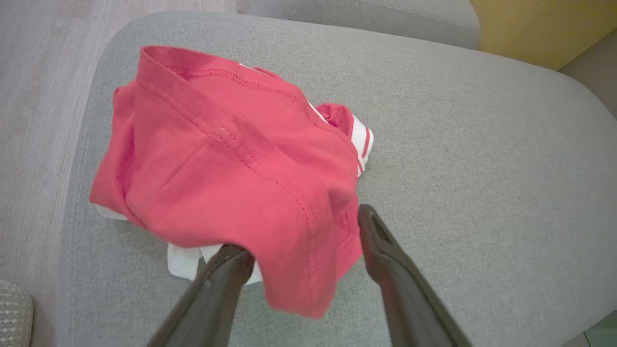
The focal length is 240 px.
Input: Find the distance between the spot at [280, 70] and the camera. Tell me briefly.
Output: Estimated at 33.7 cm.
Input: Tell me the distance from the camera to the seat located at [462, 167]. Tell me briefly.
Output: That's 36.8 cm.
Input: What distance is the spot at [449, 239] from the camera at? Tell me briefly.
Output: The depth is 29.7 cm.
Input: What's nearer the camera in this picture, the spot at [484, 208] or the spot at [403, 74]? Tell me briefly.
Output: Pretty sure it's the spot at [484, 208].
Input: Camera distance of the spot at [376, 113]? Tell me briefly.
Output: About 35.8 cm.
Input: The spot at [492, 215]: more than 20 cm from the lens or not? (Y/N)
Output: Y.
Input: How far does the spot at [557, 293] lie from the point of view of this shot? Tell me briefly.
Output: Around 32.6 cm.
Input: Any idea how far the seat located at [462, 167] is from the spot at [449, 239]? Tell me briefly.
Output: Roughly 13.1 cm.
